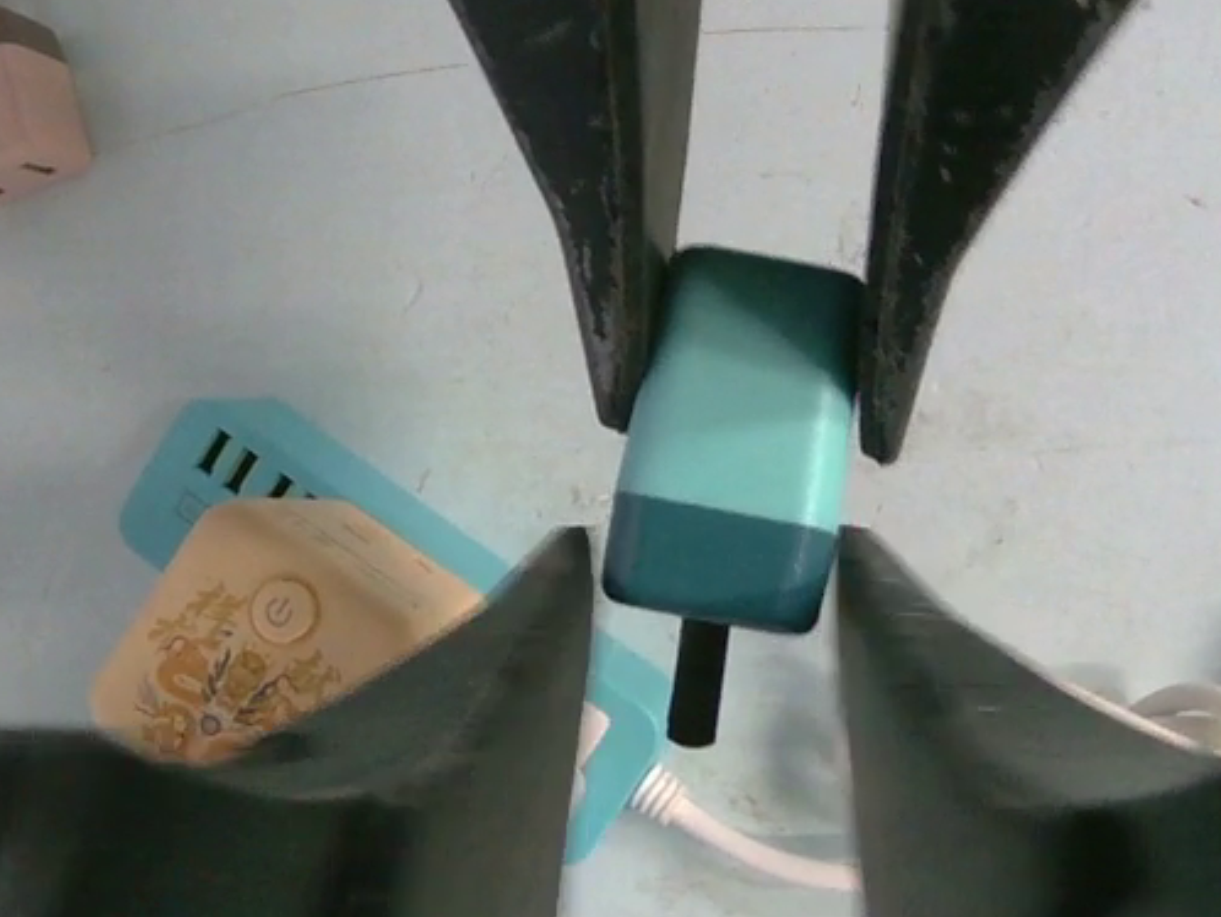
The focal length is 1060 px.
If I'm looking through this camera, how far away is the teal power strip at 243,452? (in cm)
28.1 centimeters
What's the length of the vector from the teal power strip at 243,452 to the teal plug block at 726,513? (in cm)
20.6 centimeters
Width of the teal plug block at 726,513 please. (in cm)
2.6 centimeters
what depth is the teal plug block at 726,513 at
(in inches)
4.8 inches
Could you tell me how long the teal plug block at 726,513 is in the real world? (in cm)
4.4 centimeters
